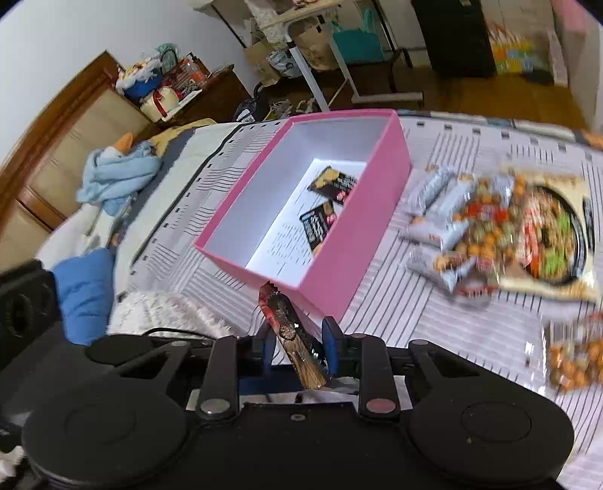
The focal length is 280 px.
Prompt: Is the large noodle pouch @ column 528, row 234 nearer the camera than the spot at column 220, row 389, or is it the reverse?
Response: The spot at column 220, row 389, it seems.

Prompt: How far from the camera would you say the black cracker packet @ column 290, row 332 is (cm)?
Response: Approximately 13.0 centimeters.

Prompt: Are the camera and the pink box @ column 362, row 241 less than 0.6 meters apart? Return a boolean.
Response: True

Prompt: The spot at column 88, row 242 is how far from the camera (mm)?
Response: Looks like 811 millimeters.

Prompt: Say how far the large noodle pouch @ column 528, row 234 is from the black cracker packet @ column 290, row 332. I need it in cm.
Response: They're about 27.7 centimeters apart.

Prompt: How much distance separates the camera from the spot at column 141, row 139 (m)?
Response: About 1.103 meters.

